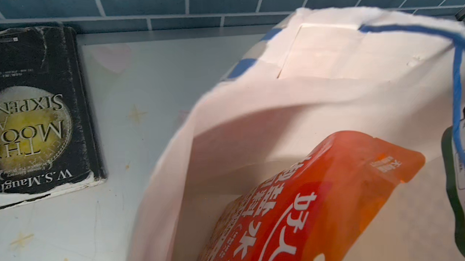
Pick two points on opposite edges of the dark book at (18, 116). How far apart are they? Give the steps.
Actual size ≈ 21.8 cm
Opposite edges: (10, 29), (27, 201)
Size in pixels = √((27 - 10)² + (201 - 29)²) = 173 px
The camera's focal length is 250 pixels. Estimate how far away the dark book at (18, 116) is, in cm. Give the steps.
Distance = focal length × actual size / size in pixels = 250 × 21.8 / 173 = 31.5 cm
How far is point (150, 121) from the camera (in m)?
0.358
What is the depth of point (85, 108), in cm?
32.4
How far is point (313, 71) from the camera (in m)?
0.124
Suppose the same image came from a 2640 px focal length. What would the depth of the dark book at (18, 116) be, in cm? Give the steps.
Distance = focal length × actual size / size in pixels = 2640 × 21.8 / 173 = 332.7 cm
